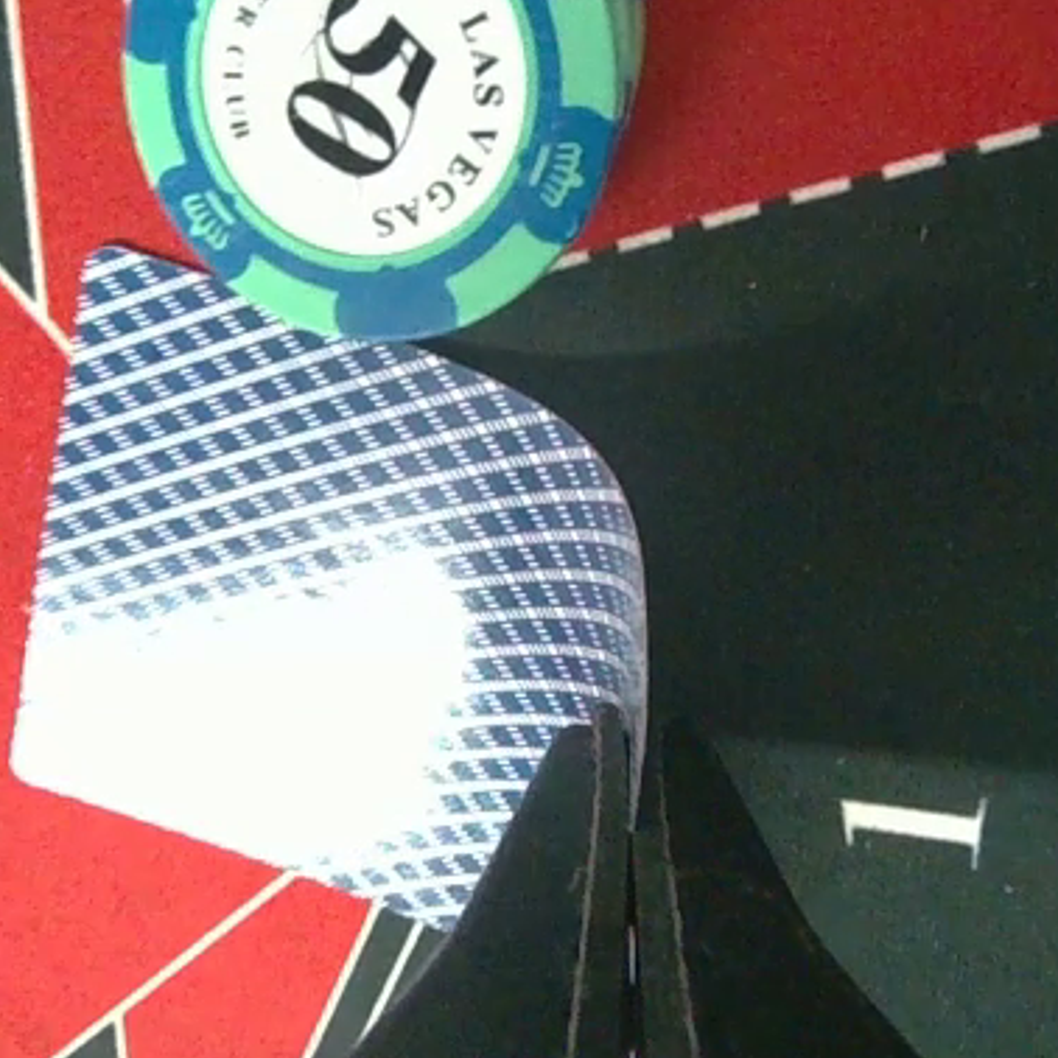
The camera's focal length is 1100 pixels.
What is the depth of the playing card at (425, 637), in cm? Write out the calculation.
Real size ≈ 6.4 cm
Opposite edges: (49, 504), (643, 715)
Size in the image = √((643 - 49)² + (715 - 504)²) = 630 px
Distance from the camera = focal length · real size / size in the image = 1100 · 6.4 / 630 = 11.2 cm
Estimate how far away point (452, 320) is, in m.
0.09
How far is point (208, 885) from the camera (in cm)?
12.2
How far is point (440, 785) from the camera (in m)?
0.11
